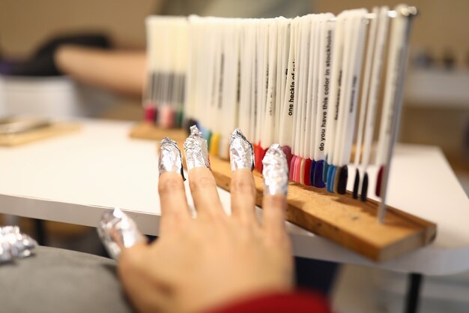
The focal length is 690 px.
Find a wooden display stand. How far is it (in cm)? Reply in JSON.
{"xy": [328, 212], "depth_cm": 66.3}
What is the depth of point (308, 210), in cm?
66.8
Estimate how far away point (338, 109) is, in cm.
68.1
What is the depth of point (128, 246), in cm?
61.6
